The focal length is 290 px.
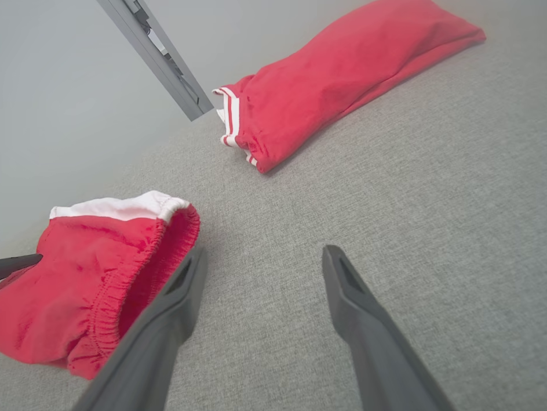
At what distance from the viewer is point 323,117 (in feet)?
0.744

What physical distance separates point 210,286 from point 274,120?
13.9 centimetres

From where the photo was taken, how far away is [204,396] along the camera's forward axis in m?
0.141

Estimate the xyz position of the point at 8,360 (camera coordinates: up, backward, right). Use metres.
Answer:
(-0.138, -0.227, -0.238)

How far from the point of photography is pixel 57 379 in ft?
0.621

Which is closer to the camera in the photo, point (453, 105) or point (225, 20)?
point (453, 105)

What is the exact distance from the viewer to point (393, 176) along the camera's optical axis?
0.178 m

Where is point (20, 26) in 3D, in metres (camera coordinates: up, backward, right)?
(0.344, -0.532, -0.484)

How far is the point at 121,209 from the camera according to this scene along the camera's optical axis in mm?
206

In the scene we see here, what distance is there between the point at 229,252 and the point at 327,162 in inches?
3.76

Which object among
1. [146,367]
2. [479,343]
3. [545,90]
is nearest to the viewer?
[146,367]

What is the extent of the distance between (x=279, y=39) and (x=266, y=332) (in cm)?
63.2

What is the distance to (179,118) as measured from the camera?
69.1 cm

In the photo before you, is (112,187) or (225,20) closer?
(112,187)

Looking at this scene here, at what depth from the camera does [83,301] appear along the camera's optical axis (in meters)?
0.171

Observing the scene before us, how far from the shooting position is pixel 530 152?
0.151m

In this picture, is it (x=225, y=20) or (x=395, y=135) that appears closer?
(x=395, y=135)

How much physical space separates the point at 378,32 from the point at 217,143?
0.173 m

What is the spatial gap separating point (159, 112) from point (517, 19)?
0.640 metres

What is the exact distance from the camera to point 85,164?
0.719m

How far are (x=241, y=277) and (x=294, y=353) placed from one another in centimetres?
5.8

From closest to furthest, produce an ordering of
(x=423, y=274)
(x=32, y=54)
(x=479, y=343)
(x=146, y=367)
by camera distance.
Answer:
(x=146, y=367), (x=479, y=343), (x=423, y=274), (x=32, y=54)

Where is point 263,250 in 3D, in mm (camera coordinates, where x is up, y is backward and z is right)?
(-29, -184, -7)
